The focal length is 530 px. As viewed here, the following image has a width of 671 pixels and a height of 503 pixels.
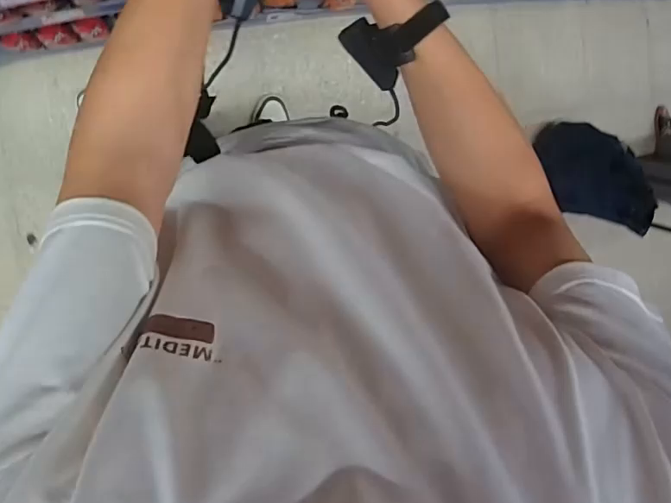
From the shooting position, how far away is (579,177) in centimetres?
148.1

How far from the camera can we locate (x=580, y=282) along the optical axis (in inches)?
13.48

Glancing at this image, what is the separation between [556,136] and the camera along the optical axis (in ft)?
5.16

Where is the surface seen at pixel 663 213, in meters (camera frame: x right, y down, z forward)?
(0.939, -0.049, 1.288)

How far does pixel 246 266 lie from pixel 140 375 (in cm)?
11.4

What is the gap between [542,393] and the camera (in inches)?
9.77

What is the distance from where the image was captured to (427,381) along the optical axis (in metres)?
0.26

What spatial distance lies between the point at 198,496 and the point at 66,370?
0.302 ft

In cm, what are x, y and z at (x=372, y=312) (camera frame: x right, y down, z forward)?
(2.1, 3.5, 29.9)

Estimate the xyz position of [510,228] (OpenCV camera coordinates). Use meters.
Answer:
(0.144, -0.014, 0.419)

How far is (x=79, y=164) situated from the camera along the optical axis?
30.8cm

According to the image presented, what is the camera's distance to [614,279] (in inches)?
13.68

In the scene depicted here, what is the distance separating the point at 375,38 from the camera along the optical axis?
18.27 inches

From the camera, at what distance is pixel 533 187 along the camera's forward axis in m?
0.42
